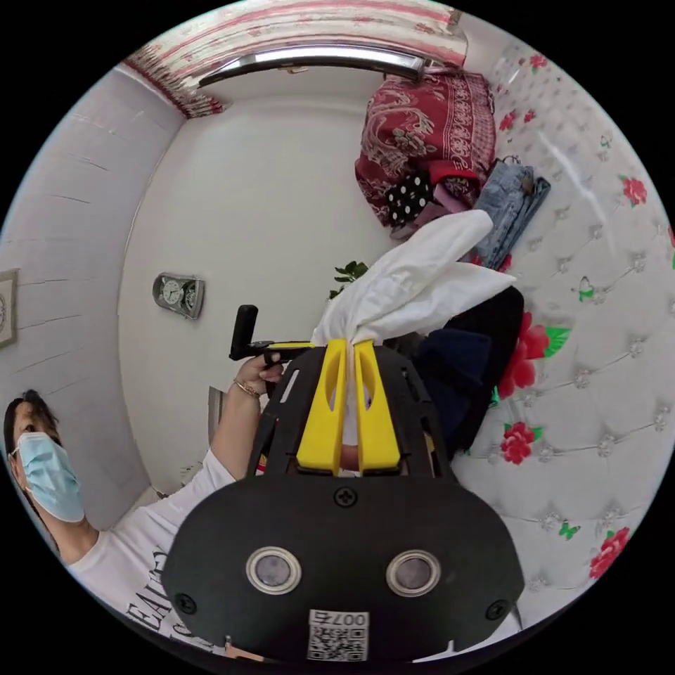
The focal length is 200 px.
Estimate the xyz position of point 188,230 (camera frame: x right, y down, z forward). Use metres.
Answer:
(-1.293, -0.984, 1.231)

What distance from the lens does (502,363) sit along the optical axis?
15.74 inches

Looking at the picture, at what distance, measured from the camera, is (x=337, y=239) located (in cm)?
128.3

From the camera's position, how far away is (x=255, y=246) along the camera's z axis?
1289 millimetres

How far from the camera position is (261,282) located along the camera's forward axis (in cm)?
135.2

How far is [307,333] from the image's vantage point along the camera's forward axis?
1.433 m

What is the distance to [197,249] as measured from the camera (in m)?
1.280

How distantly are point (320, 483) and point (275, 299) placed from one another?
1.458 m

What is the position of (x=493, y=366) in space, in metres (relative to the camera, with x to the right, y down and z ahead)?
(0.381, 0.051, 0.396)

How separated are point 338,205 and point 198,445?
8.699ft

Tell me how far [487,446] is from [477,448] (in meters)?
0.037

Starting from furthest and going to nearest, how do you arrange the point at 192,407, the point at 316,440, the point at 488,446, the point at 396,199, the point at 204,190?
1. the point at 192,407
2. the point at 204,190
3. the point at 396,199
4. the point at 488,446
5. the point at 316,440

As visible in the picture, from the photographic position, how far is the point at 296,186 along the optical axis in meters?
1.177

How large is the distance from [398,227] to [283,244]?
2.617 ft

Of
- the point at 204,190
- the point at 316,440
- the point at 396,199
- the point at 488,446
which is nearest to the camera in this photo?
the point at 316,440

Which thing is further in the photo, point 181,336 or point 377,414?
point 181,336

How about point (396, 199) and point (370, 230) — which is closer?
point (396, 199)

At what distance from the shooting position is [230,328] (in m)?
1.428

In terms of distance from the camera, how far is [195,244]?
49.83 inches

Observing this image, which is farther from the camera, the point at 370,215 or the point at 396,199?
the point at 370,215

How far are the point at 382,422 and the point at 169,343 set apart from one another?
2.151m

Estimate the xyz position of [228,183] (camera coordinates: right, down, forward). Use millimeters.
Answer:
(-903, -1329, 1147)

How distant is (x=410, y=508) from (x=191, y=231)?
2.014 metres
